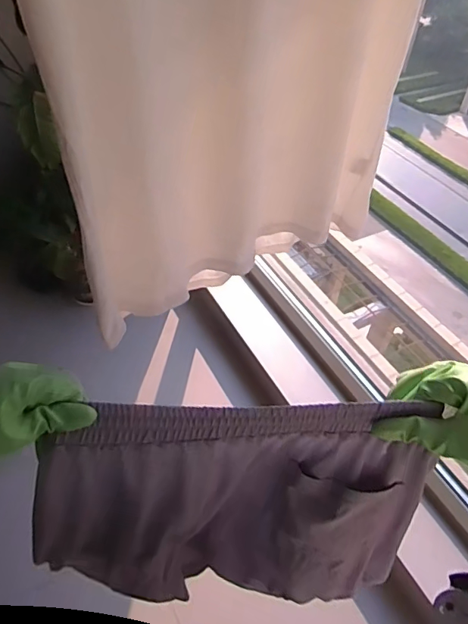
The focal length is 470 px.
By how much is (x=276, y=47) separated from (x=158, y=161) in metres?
0.162

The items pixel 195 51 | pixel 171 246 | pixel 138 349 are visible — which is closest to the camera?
pixel 195 51

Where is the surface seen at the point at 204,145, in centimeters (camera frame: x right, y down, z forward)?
(-3.1, -17.5, 49.5)

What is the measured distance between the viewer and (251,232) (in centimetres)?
60.9

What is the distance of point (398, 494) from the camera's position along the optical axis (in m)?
0.480

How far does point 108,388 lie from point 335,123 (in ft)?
6.610

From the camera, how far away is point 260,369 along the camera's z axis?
6.519ft

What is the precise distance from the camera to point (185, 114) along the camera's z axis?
45.5 centimetres

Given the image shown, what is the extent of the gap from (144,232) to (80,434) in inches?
8.62

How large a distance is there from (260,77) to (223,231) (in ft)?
0.579

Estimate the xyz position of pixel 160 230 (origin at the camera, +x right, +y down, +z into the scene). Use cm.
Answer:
(-8.2, -9.1, 52.7)

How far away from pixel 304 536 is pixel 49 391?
1.026 feet

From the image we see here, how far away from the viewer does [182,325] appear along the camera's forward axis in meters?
2.205

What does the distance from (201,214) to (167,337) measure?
5.609 ft

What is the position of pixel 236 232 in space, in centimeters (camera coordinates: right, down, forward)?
(0.3, -9.9, 58.8)

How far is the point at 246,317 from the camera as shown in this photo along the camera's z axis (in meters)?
2.080

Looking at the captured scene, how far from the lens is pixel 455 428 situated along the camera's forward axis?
15.76 inches

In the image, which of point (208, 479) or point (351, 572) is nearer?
point (208, 479)

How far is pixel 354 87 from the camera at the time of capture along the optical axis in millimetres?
552

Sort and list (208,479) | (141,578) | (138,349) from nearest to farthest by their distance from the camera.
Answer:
(208,479), (141,578), (138,349)

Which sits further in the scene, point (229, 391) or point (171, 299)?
point (229, 391)

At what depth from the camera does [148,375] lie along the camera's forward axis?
2113mm
